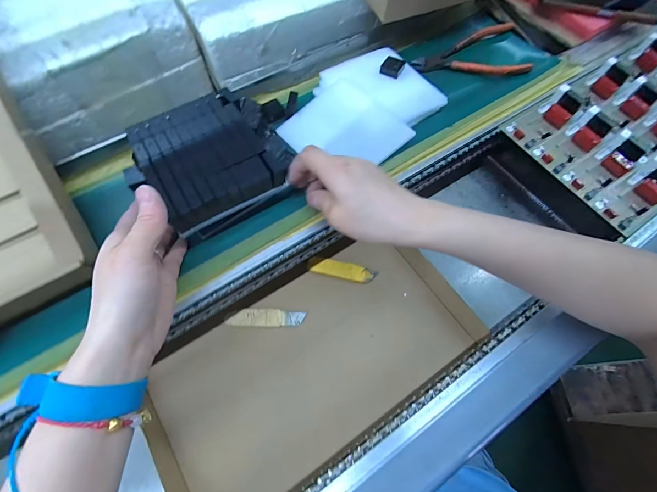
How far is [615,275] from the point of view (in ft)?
0.799

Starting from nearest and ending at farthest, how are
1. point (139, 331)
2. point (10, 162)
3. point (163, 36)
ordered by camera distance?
point (139, 331), point (10, 162), point (163, 36)

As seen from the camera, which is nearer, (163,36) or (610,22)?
(163,36)

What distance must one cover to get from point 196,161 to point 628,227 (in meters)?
0.457

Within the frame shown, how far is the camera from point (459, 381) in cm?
27.9

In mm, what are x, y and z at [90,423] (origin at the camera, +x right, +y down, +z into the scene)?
(-142, 106, 190)

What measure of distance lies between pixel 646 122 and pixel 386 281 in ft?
1.313

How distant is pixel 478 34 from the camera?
467mm

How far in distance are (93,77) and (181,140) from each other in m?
0.174

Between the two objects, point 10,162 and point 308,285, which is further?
point 308,285

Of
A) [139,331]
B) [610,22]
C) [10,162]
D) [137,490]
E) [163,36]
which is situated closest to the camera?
[139,331]

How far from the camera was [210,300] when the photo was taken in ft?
1.039

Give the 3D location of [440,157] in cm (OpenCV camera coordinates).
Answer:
(13.5, -10.7, 38.7)

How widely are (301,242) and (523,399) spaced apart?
0.243 metres

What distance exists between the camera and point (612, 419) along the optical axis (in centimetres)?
73.7

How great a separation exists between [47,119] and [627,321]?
2.014 ft

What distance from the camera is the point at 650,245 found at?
33.2 cm

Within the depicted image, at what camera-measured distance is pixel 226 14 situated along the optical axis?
0.401 meters

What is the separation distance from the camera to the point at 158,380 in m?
0.352

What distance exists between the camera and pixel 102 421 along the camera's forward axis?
7.58 inches

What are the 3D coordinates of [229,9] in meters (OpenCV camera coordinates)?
(-0.125, -0.300, 0.403)

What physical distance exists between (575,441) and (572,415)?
6.0 cm

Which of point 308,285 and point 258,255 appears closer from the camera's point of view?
point 258,255
